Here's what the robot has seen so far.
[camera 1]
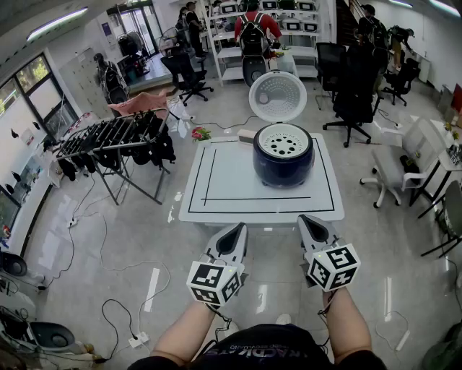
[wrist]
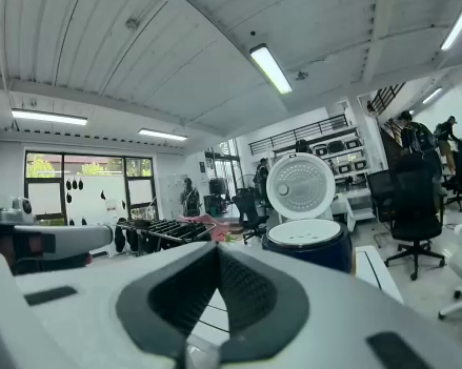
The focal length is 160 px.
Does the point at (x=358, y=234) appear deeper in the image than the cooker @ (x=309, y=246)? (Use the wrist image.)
Yes.
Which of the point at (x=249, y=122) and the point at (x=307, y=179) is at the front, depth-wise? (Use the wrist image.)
Pretty sure it's the point at (x=307, y=179).
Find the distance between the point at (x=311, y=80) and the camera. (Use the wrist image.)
It's 2.55 metres away.
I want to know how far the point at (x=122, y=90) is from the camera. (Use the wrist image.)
About 1.85 metres.
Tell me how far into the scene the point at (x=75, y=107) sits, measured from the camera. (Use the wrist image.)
About 1.75 metres from the camera.
